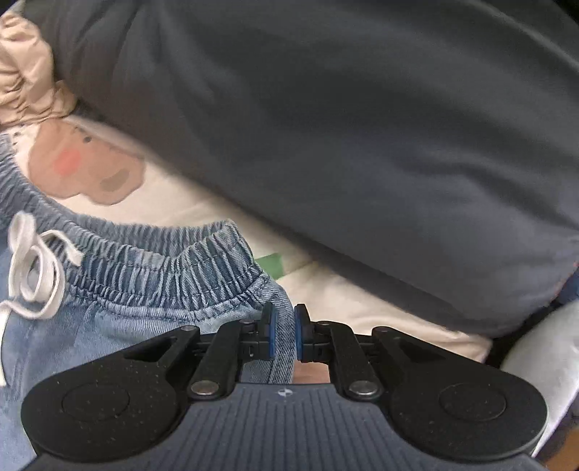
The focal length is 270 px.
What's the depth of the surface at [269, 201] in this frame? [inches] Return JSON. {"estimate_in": 6.8}
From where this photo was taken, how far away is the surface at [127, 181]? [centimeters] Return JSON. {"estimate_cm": 22.7}
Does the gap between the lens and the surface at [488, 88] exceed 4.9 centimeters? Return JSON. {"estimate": true}
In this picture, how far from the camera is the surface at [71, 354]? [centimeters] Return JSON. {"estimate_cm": 11.3}
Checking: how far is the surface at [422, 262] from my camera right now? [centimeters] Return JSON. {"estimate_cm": 14.6}
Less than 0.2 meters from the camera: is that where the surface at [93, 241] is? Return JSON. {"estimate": true}
